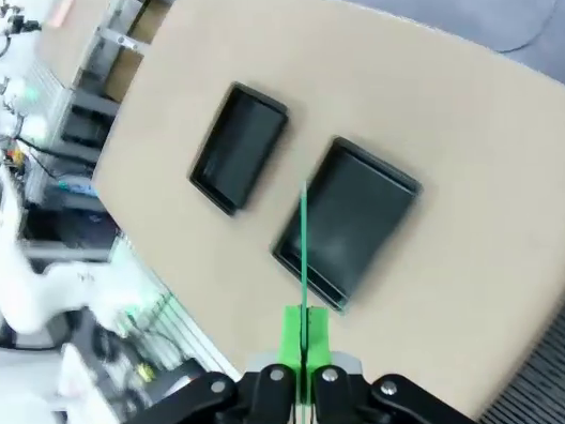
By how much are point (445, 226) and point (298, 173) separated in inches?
9.01

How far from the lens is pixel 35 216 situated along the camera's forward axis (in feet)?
7.774

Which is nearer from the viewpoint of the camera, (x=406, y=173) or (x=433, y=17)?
(x=406, y=173)

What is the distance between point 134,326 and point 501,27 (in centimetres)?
159.0

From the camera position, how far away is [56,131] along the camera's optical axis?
160.2 cm

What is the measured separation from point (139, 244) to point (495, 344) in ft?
2.246

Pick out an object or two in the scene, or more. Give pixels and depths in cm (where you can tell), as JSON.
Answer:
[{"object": "black ESD tray", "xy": [363, 216], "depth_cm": 49.4}, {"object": "BCB", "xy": [304, 248]}, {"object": "tan table", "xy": [470, 96], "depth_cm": 42.7}]

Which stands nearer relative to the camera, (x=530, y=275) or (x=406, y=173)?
(x=530, y=275)

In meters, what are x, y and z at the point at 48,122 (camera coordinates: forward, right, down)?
(1.568, -1.125, -0.435)

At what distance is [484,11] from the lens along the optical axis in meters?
1.193

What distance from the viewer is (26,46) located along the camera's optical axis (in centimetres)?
233.7

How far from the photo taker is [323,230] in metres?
0.524

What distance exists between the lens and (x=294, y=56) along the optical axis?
1.934 feet

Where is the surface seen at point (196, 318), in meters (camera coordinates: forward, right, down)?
(0.652, -0.155, 0.189)

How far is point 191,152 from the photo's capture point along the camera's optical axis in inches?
27.73

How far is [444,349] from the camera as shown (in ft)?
1.350

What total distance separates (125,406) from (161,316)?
35.8 centimetres

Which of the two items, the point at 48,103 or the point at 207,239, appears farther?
the point at 48,103
